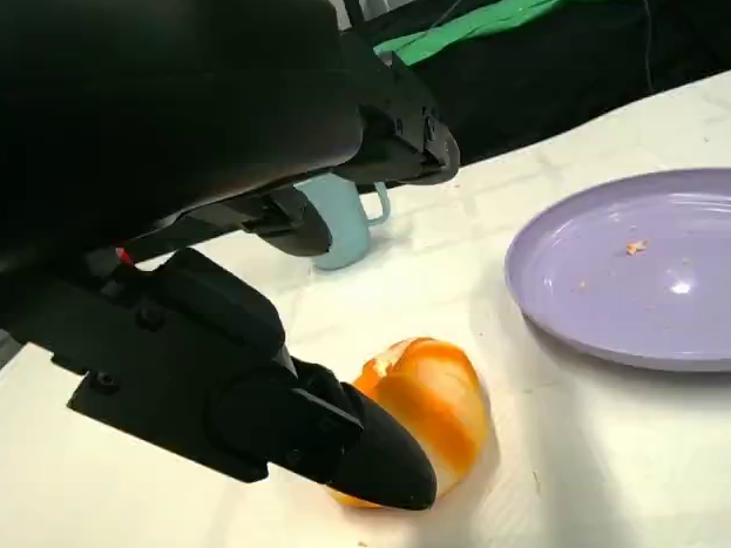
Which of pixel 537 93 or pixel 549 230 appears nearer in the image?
pixel 549 230

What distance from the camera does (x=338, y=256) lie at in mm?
451

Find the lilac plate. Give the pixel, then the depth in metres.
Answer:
(634, 276), 0.295 metres

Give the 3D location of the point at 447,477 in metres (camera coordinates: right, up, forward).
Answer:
(0.037, -0.093, 0.208)

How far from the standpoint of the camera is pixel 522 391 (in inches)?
10.20

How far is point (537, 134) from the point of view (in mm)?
811

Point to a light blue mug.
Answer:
(340,230)

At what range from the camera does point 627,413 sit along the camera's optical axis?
0.225 meters

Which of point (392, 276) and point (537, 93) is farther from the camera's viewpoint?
point (537, 93)

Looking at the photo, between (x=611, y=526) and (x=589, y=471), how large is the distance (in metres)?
0.026

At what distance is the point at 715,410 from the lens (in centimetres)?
21.1

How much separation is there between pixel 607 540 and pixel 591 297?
15.2 cm

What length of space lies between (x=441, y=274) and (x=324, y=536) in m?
0.224

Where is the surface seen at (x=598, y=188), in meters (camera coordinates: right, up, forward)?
(0.180, 0.066, 0.353)

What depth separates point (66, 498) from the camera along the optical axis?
0.325m

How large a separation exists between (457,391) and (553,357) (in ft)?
0.271

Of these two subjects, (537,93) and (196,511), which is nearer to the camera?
(196,511)

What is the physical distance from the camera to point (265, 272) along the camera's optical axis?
51.8 cm

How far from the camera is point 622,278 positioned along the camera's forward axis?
29.8 centimetres
